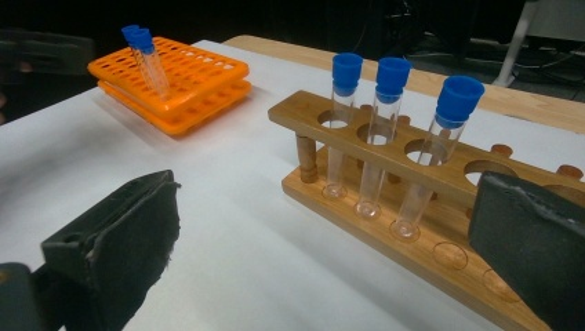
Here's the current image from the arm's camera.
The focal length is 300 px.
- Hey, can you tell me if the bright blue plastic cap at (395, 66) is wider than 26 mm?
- No.
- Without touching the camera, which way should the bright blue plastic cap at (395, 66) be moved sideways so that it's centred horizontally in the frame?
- Left.
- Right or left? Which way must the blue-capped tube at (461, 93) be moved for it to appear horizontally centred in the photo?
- Left.
